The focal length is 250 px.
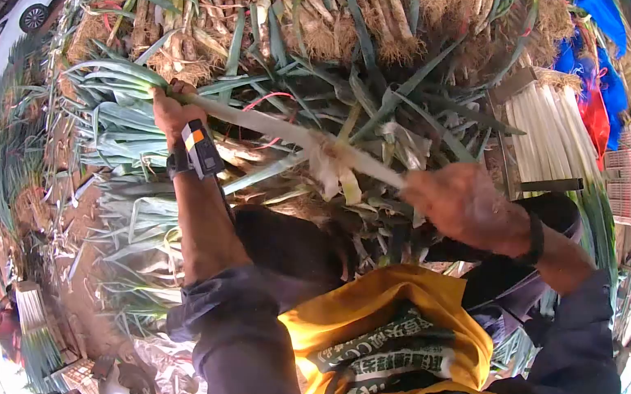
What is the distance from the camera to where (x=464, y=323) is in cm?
32.1

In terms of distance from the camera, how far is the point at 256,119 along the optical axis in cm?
31.9

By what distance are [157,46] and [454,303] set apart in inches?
35.38

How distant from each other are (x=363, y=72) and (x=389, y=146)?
0.256 metres

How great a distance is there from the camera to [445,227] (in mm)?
243

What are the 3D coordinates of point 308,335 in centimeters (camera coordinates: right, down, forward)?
(-1.1, 22.3, 36.4)

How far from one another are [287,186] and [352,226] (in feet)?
0.736

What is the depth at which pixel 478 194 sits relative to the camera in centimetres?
21.7

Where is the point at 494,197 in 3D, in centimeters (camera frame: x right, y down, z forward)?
(19.5, -0.1, 22.4)

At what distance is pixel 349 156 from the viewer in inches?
11.21

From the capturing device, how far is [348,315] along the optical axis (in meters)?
0.363

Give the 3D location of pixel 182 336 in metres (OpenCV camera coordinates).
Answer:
(-0.140, 0.147, 0.209)

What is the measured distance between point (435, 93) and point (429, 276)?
63.8 cm

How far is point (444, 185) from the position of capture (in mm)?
228

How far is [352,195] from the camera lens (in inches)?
16.41

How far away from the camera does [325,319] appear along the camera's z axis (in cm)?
35.9

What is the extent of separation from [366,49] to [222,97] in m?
0.447

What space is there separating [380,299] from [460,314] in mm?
141
